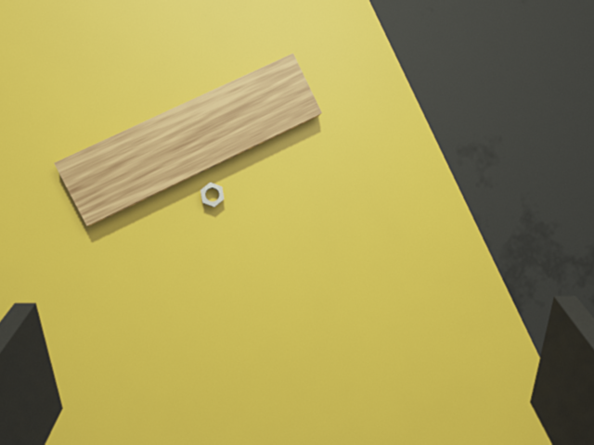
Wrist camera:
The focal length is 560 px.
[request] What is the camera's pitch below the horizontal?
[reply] ~81 degrees
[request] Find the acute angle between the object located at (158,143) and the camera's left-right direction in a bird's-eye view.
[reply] ~27 degrees
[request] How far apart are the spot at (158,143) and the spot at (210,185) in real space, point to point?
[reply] ~29mm
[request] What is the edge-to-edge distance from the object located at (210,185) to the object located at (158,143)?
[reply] ~6mm
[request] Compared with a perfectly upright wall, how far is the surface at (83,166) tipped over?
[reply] ~90 degrees
